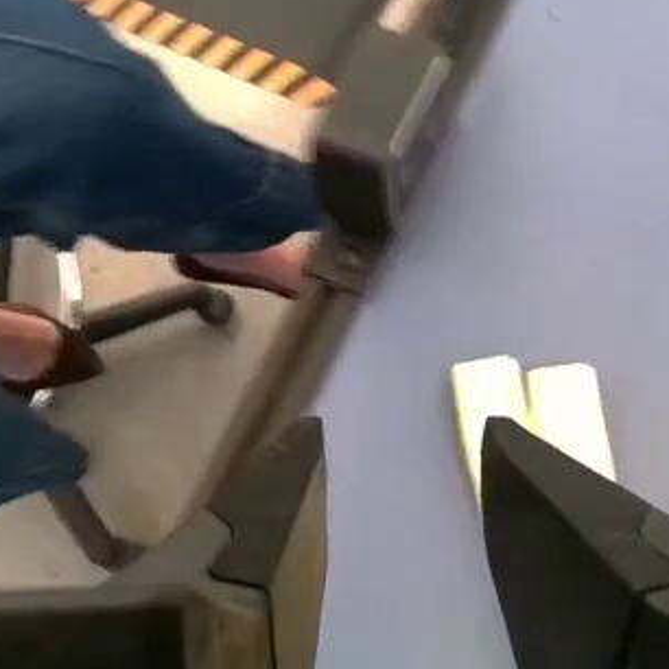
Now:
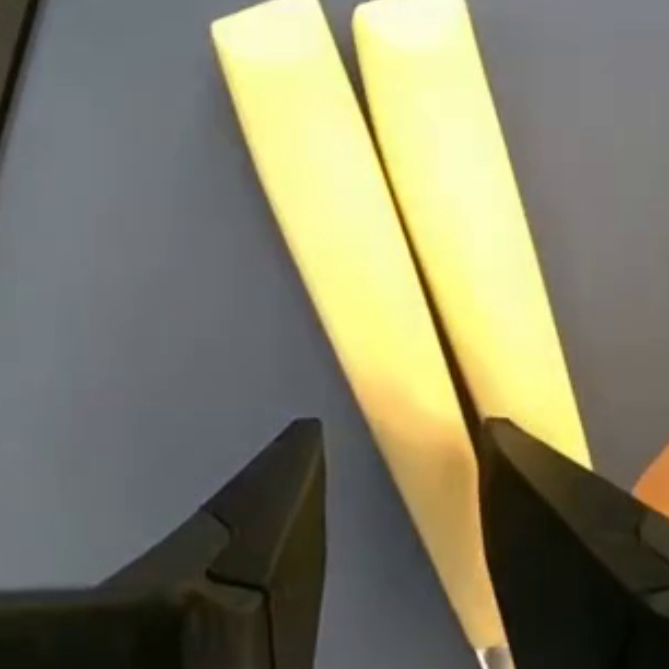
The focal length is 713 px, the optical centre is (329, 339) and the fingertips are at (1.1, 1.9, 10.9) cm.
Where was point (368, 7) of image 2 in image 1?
[536, 371]
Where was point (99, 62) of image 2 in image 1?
[378, 378]
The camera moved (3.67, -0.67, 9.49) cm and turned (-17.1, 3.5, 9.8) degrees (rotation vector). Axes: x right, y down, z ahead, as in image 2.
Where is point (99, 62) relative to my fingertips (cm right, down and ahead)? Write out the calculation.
Match in image 1: (378, 378)
Lens distortion: small
Corrected for the turn = (378, 378) rotated by (17.1, -3.5, -9.8) degrees = (323, 157)
Parallax in x = 323 − 99 = 224 px
Pixels from centre = 323 − 329 = -6 px
Depth = (focal length × move right − pixels from centre × move ahead) / parallax = (713 × 3.67 − (-6) × 9.49) / 224 = (2616.71 − (-56.94)) / 224 = 2673.65 / 224 = 11.9 cm
Right of the camera = (x − centre x) × depth / focal length = (99 − 329) × 11.9 / 713 = -3.8 cm
Down from the camera = (y − centre y) × depth / focal length = (62 − 339) × 11.9 / 713 = -4.6 cm
Offset = (right, down, depth) − fingertips = (-3.8, -4.6, 11.9) − (1.1, 1.9, 10.9) = (-4.9, -6.5, 1.0) cm
Would the fingertips close on that exact spot? no
